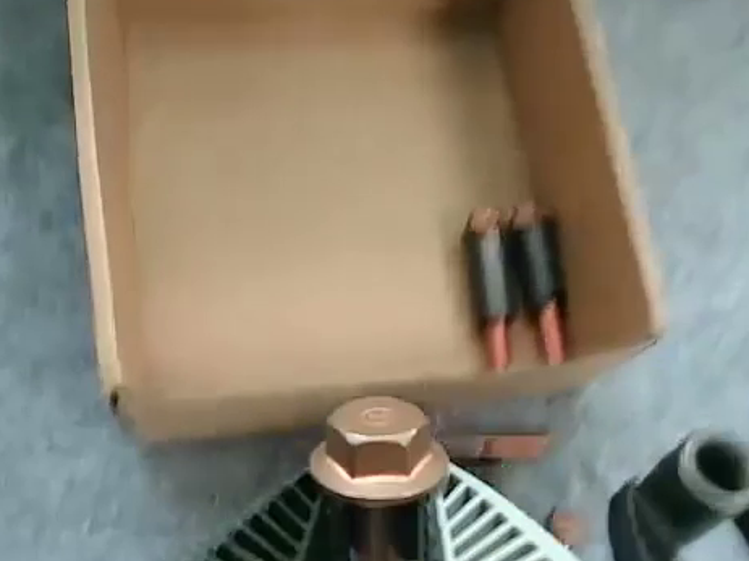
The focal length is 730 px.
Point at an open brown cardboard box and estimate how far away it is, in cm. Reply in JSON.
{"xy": [101, 235], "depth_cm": 21.2}
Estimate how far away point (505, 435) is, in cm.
28.7
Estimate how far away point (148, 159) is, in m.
0.29
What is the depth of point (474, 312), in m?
0.30
